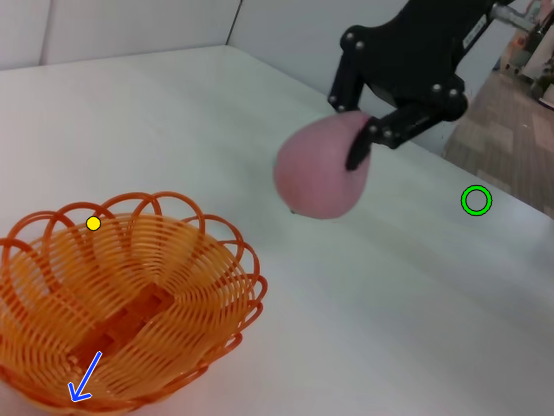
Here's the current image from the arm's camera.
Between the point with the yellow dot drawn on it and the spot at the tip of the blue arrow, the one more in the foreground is the spot at the tip of the blue arrow.
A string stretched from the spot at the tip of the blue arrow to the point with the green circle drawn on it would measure 60.4 cm.
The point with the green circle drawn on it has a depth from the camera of 70.3 cm.
